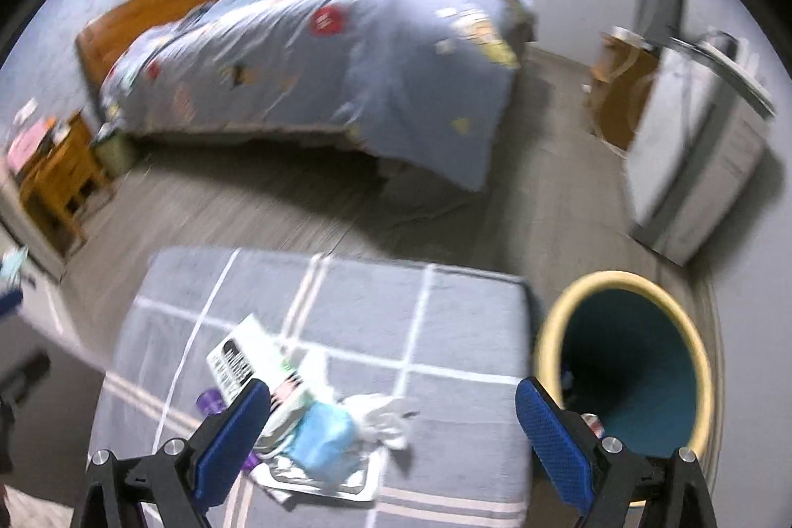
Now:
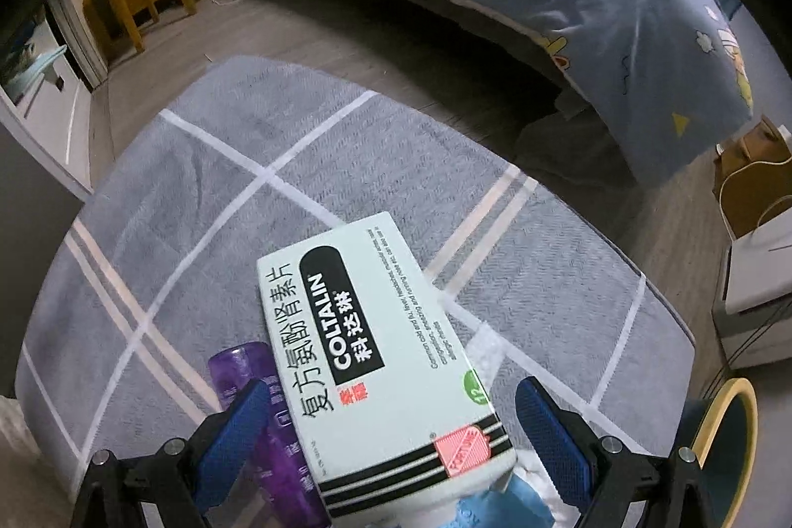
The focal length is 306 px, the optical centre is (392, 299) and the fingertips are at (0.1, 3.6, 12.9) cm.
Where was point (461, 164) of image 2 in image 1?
[287, 271]
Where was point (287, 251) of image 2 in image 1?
[216, 348]
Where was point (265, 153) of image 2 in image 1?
[198, 306]
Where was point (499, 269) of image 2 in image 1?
[317, 315]
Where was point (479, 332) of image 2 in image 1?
[312, 349]
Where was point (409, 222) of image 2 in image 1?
[268, 313]
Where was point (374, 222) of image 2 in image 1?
[246, 321]
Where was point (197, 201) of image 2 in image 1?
[174, 342]
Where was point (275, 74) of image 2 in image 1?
[187, 257]
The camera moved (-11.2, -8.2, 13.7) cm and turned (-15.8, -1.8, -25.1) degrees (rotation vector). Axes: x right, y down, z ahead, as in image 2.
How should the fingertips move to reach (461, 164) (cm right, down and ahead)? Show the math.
Same point in image 1: (287, 271)
Lens distortion: too large to triangulate
Depth ≈ 18.1 cm
Right of the camera ≈ 4.4 cm
Down from the camera ≈ -8.7 cm
Offset = (right, down, depth) − fingertips = (4.4, -8.7, 18.1) − (0.1, 3.6, 12.9) = (4.3, -12.3, 5.2) cm
Would closing now pinch that exact spot? no
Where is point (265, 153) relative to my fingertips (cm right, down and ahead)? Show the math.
Same point in image 1: (198, 306)
Lens distortion: too large to triangulate
Depth ≈ 17.0 cm
Right of the camera ≈ -8.2 cm
Down from the camera ≈ -9.5 cm
Offset = (right, down, depth) − fingertips = (-8.2, -9.5, 17.0) − (0.1, 3.6, 12.9) = (-8.3, -13.1, 4.1) cm
Would closing now pinch that exact spot? no
